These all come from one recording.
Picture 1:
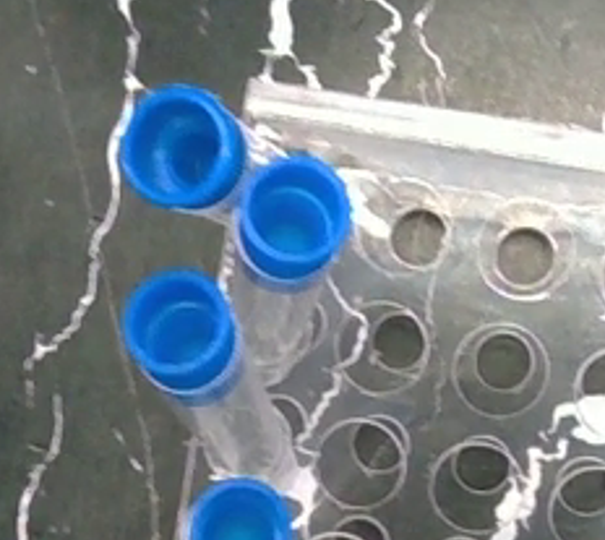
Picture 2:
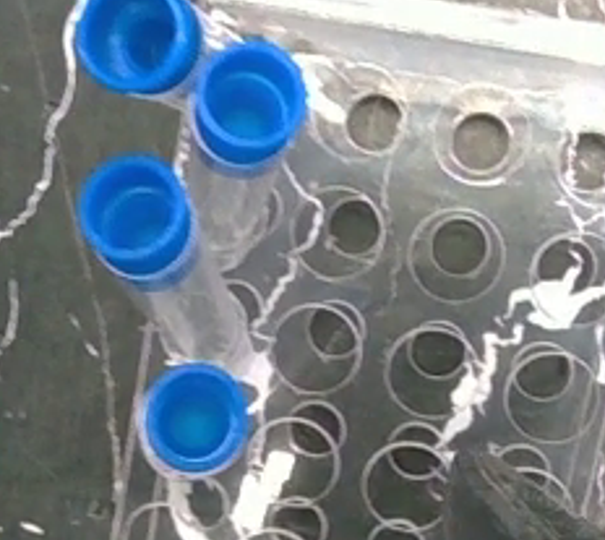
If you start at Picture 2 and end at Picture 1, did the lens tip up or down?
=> up
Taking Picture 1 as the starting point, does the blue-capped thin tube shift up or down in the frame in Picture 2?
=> up
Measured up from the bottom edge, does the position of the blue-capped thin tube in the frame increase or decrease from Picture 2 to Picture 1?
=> decrease
